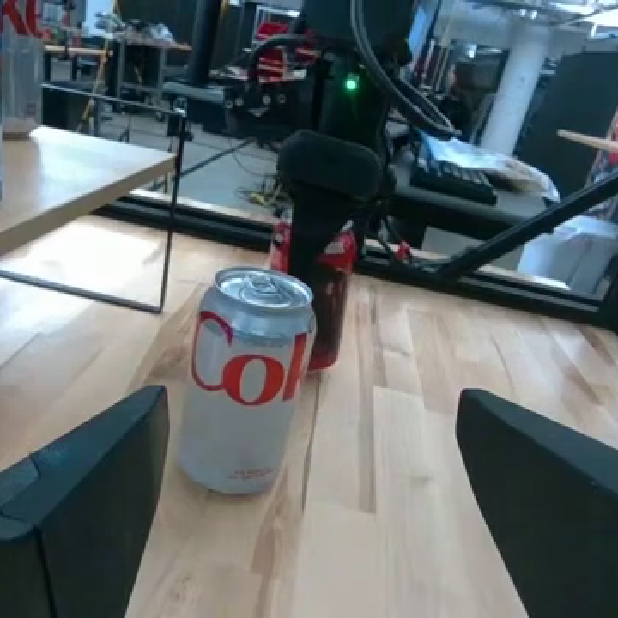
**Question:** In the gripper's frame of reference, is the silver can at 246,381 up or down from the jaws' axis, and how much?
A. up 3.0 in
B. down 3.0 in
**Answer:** B

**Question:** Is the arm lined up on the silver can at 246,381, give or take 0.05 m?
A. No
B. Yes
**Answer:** A

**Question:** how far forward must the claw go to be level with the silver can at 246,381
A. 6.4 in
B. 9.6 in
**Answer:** A

